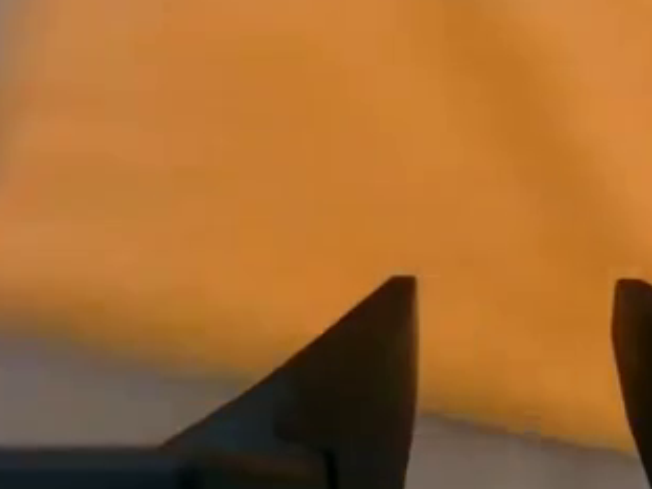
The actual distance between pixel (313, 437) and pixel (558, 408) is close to 9.1 centimeters.
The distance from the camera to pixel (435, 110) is 14.8 centimeters.
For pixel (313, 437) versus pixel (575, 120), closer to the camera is pixel (313, 437).
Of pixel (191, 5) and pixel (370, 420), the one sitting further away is pixel (191, 5).
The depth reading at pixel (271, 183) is 14.3 centimeters.
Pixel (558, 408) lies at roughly 13.9 centimeters from the camera.
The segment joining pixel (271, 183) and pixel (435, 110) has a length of 3.9 centimeters.
